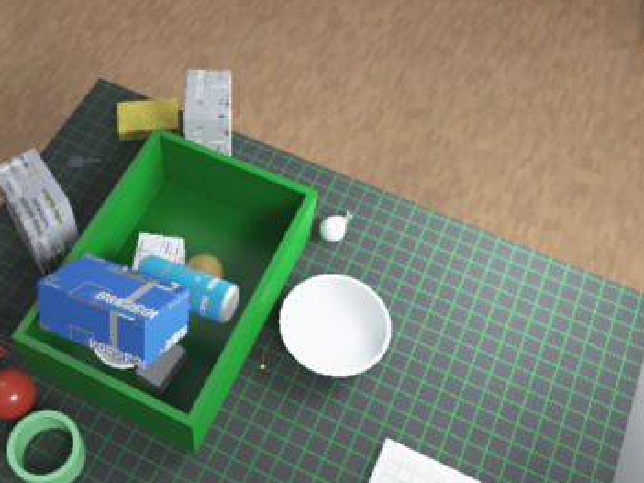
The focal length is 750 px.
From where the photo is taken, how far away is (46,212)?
957 mm

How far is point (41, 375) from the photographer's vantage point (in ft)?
3.310

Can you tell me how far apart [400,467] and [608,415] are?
30.3cm

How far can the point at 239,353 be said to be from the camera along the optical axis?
3.267 feet

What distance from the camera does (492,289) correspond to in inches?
45.98

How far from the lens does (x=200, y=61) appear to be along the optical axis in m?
2.429

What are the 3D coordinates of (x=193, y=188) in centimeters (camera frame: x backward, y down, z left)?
(-118.1, -8.4, 20.4)

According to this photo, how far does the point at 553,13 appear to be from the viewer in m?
2.695

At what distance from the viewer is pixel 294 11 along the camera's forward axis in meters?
2.586

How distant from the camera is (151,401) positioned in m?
0.892

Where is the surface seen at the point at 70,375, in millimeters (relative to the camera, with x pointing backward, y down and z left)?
(-937, 173, 324)

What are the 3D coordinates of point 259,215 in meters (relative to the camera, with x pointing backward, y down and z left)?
(-1.169, -0.040, 0.098)

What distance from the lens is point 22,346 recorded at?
0.923 meters
